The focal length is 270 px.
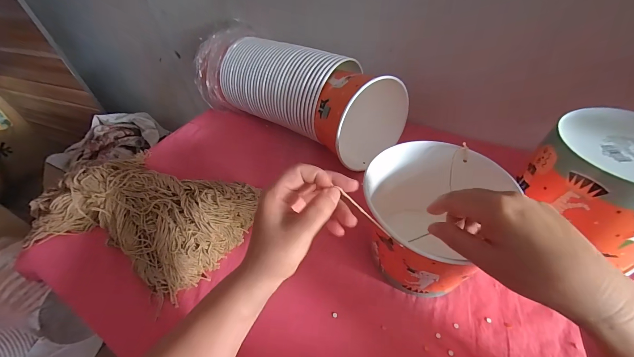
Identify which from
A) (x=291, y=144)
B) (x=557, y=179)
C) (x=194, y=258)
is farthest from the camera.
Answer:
(x=291, y=144)

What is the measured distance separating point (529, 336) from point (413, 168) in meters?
0.23

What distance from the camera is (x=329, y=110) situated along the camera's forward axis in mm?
437

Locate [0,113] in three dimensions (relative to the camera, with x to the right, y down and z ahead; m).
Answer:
(-1.759, -0.361, 1.504)

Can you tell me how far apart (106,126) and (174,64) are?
1.083 ft

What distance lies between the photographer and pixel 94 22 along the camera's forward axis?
1.16 metres

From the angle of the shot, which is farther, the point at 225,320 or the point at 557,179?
the point at 557,179

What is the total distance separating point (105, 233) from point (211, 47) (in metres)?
0.41

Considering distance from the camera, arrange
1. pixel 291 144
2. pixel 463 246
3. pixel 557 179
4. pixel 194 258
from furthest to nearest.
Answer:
pixel 291 144
pixel 194 258
pixel 557 179
pixel 463 246

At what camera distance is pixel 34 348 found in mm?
619

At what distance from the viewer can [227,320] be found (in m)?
0.23

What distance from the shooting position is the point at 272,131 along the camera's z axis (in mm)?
607

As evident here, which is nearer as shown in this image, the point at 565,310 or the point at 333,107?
the point at 565,310

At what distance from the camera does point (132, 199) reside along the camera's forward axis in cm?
43.4

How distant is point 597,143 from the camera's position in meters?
0.29

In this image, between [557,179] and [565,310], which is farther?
[557,179]

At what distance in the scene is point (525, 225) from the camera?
0.615ft

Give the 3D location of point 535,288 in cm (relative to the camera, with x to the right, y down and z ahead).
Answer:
(15.1, 7.6, 18.7)

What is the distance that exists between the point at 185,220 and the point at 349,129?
0.31 m

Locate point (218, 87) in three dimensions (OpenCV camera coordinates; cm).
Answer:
(-21.4, -19.9, 59.0)

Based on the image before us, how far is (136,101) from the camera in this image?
1.45 m

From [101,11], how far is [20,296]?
3.864 feet

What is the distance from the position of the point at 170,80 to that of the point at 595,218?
119.3 cm
